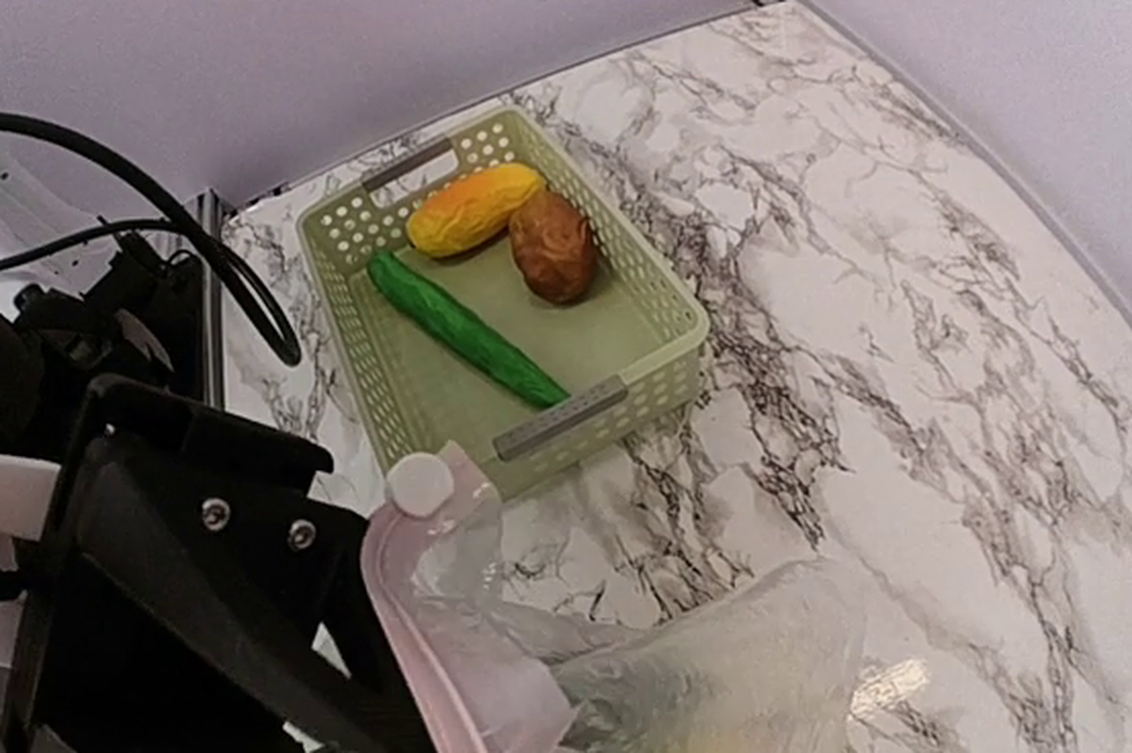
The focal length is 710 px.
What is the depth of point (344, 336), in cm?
48.7
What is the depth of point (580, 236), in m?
0.489
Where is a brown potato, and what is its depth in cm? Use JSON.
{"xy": [555, 254], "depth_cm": 49.0}
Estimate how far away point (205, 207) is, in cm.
76.5
